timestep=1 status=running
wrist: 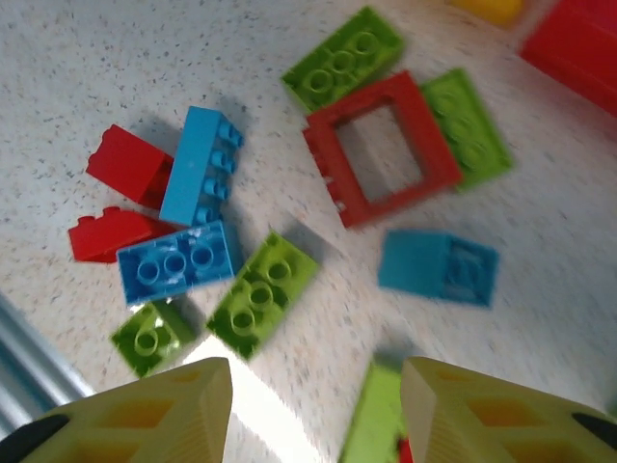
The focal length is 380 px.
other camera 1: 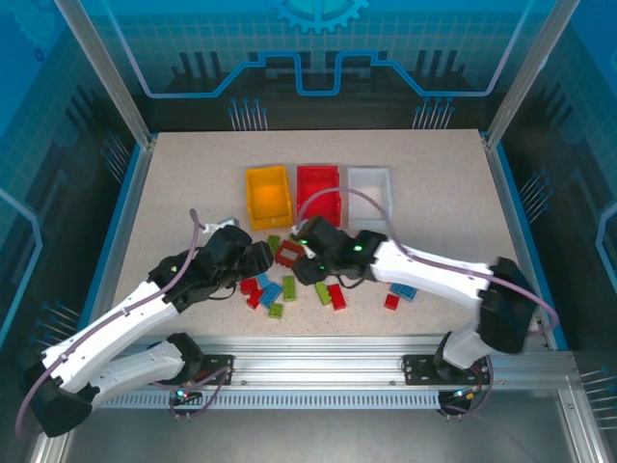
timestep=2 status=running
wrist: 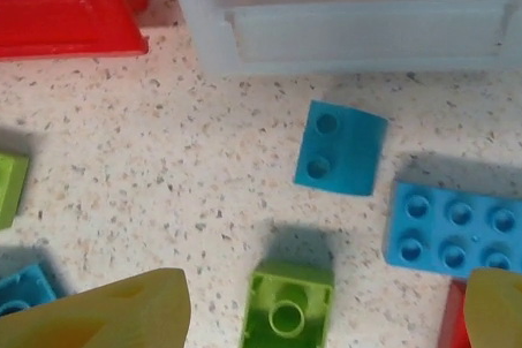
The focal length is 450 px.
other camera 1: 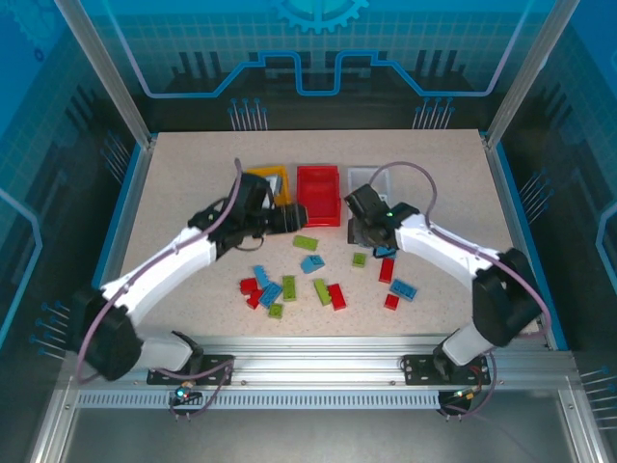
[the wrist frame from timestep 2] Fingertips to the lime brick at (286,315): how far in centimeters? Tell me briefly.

Looks like 8.6 cm.

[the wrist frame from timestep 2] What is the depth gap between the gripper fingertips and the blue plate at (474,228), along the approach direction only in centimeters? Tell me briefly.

6.5 cm in the pointing direction.

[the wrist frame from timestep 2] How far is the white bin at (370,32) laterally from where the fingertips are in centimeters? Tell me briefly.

Maybe 1.5 cm to the right.

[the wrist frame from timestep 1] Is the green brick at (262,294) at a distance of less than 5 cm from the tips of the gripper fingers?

No

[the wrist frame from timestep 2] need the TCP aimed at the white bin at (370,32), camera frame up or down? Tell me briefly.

Direction: up.

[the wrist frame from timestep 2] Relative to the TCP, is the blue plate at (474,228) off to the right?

Yes

